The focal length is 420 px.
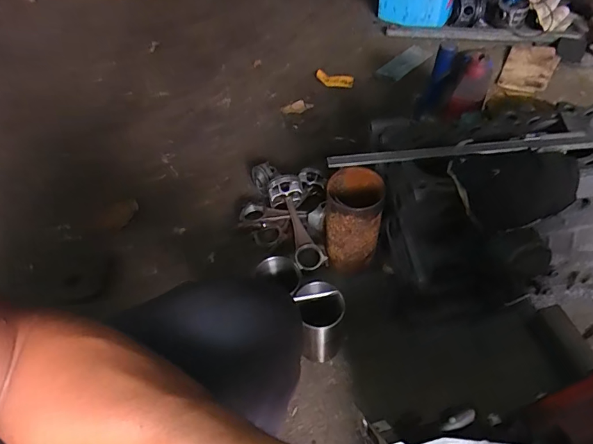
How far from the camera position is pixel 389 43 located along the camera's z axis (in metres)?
1.28

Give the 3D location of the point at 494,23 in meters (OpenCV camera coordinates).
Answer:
(0.585, -0.587, 1.259)

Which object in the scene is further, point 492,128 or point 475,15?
point 475,15

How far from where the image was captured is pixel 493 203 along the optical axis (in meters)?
0.60

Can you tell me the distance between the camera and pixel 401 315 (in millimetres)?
724

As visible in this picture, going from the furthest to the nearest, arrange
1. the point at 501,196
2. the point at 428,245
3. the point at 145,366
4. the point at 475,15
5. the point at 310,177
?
the point at 475,15
the point at 310,177
the point at 428,245
the point at 501,196
the point at 145,366

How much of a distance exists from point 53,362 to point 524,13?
4.746 feet

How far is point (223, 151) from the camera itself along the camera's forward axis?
104.0 cm

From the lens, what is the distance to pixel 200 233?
2.932 ft

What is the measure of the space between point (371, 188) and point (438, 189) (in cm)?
18.4

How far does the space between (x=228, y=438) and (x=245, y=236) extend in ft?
2.11

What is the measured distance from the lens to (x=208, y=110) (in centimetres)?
115.9

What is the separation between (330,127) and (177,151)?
0.39 m

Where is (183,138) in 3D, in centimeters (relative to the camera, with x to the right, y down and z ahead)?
(-29.7, -22.0, 111.6)

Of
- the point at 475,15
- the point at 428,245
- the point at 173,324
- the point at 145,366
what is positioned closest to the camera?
the point at 145,366

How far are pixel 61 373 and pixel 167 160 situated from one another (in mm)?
850

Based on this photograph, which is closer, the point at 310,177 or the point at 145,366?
the point at 145,366

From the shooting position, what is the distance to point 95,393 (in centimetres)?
24.9

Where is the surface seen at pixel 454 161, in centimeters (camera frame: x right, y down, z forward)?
(22.7, -8.7, 61.1)

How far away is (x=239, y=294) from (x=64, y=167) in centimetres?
96.7

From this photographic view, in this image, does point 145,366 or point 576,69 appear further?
point 576,69

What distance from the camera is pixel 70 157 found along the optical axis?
3.608ft

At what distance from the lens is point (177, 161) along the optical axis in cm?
104.0
